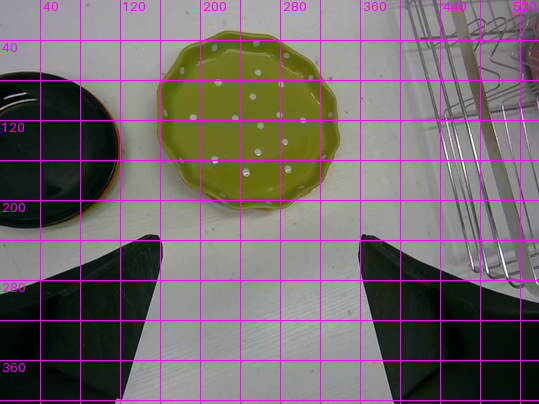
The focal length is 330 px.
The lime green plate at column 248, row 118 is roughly 7.4 inches across.
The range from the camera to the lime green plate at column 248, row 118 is 13.6 inches.
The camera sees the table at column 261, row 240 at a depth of 14.3 inches.
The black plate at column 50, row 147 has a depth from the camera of 12.3 inches.
